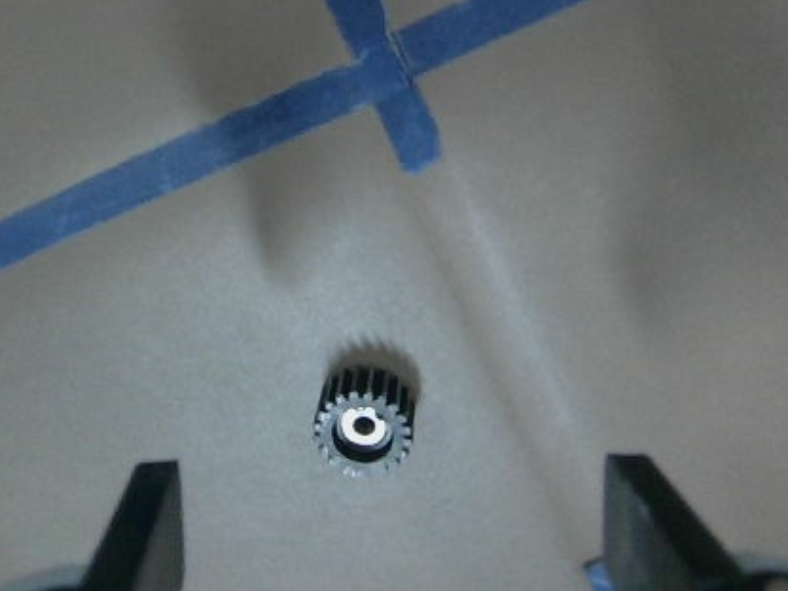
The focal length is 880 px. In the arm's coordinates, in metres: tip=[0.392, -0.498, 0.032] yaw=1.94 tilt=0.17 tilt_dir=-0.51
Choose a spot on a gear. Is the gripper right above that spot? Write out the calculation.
Gear: pixel (364, 413)
Spot straight below the gripper: (397, 412)
Offset right in the image ≈ -0.008 m
Offset up in the image ≈ -0.001 m
Image right, in the arm's axes = (cos(yaw), sin(yaw)) = (cos(1.94), sin(1.94)) = (-0.361, 0.933)
Image up, in the arm's axes = (-sin(yaw), cos(yaw)) = (-0.933, -0.361)
Move = offset right × image right + offset up × image up = -0.008 × (-0.361, 0.933) + (-0.001) × (-0.933, -0.361) = (0.004, -0.007) m
Goal = tip + move = (0.392, -0.498) + (0.004, -0.007) = (0.396, -0.505) m
Length of the move = √(0.004² + (-0.007)²) = 0.008 m
Lined up (within 0.02 m)? 0.008 < 0.02, so yes
